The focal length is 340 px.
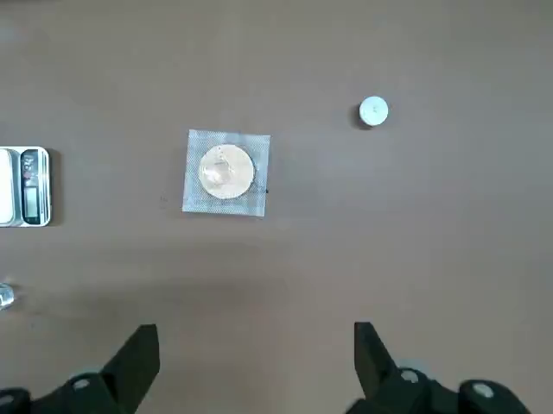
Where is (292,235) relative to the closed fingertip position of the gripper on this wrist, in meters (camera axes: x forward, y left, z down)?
(0.492, -0.037, -0.003)

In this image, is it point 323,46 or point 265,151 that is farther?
point 323,46

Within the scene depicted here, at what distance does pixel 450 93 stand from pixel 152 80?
22.47 inches

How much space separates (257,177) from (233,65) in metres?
0.255

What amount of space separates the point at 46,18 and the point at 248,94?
405 mm

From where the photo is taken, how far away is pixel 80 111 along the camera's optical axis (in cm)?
63.4

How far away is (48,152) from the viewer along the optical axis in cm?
63.6

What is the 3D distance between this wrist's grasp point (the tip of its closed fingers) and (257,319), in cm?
52.5

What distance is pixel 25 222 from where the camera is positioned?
0.621 metres

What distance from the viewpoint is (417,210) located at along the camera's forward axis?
64.8cm

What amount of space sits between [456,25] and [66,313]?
93.7 centimetres

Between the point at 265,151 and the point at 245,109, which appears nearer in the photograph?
the point at 265,151

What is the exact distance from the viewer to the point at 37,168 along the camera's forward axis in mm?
618

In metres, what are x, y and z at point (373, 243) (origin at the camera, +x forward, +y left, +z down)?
(0.650, -0.187, 0.069)

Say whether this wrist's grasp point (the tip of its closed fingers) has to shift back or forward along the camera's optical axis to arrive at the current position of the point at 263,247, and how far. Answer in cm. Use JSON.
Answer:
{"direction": "forward", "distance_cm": 49.3}

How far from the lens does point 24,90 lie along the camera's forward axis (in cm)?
63.0

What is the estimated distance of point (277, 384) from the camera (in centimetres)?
66.0

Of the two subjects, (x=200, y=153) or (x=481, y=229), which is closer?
(x=200, y=153)

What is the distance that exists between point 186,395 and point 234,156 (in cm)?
48.8

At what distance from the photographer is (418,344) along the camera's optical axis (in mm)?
658

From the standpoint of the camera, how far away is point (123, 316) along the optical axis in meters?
0.651

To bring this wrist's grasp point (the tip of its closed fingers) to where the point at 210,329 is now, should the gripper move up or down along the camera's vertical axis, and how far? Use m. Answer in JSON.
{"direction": "down", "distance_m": 0.184}

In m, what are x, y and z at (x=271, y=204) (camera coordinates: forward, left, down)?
(0.645, 0.011, -0.007)

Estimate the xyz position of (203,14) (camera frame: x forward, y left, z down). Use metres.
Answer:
(0.629, 0.140, -0.369)

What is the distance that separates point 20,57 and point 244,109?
0.434 meters
